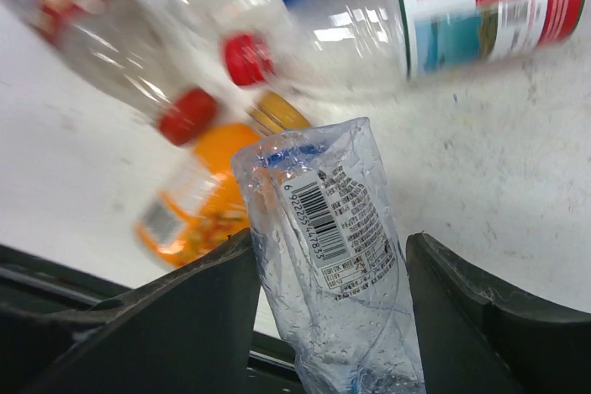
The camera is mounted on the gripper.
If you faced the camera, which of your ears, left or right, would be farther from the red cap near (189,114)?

left

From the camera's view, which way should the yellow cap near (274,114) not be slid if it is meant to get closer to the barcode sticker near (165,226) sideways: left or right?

right

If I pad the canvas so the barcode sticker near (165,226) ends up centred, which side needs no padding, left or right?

right

